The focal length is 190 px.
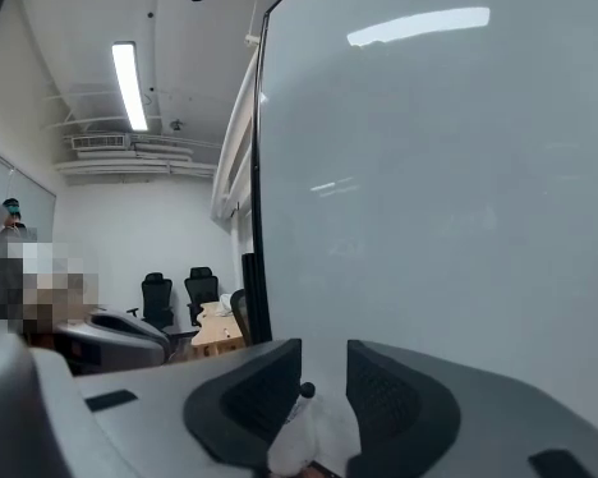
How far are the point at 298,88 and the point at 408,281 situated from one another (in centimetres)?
24.7

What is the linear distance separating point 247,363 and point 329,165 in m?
0.164

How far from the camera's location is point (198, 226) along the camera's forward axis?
3124mm

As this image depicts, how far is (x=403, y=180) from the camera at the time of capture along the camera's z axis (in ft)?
0.400

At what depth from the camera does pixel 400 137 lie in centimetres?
12.2

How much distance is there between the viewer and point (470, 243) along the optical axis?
0.089 metres

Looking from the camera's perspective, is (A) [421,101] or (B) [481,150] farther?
(A) [421,101]

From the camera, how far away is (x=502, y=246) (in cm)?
7.4

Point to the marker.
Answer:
(298, 426)

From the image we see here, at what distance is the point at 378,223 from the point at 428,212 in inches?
1.46

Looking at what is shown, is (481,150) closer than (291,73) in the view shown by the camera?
Yes

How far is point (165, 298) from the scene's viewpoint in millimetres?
2579

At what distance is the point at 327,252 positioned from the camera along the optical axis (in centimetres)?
17.1

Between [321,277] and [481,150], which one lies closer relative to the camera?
[481,150]

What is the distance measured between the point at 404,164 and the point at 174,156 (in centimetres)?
351.3

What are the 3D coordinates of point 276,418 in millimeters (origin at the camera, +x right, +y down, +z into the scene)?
(-13, 82, 69)

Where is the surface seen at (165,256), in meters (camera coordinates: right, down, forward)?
(-2.142, 0.253, 2.819)

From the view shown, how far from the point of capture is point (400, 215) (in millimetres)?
123
